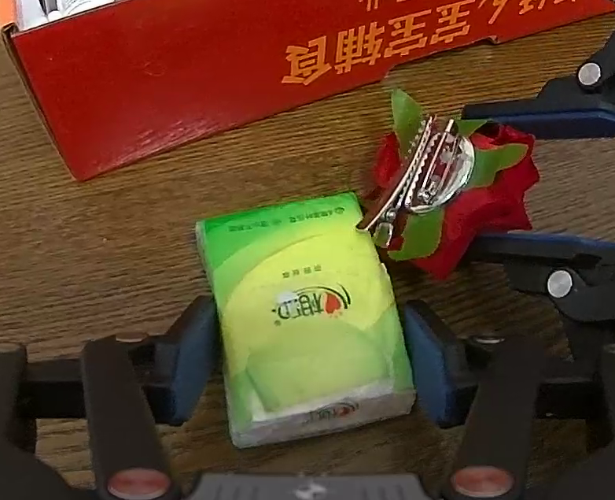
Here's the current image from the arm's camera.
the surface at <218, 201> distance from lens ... 0.203 meters
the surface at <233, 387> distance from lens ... 0.141 meters
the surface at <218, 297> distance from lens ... 0.152 meters
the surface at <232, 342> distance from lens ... 0.146 meters
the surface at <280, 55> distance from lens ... 0.199 meters
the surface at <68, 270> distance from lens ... 0.189 meters
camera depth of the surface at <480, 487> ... 0.063 meters
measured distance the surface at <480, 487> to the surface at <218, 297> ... 0.100 meters
